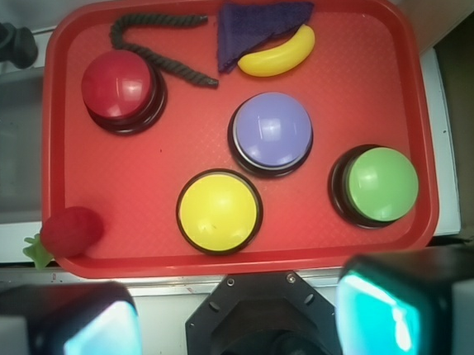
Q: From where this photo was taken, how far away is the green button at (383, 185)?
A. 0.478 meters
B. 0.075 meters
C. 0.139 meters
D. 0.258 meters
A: D
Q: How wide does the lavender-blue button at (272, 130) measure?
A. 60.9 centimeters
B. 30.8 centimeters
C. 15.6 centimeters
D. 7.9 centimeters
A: D
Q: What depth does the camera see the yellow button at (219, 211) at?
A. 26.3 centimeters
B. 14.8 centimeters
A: A
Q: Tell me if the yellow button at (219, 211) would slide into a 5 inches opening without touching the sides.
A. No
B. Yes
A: B
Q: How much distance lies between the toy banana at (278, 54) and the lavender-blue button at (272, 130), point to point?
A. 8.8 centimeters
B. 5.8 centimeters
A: A
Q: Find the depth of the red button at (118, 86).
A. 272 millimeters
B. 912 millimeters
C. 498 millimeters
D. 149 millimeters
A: A
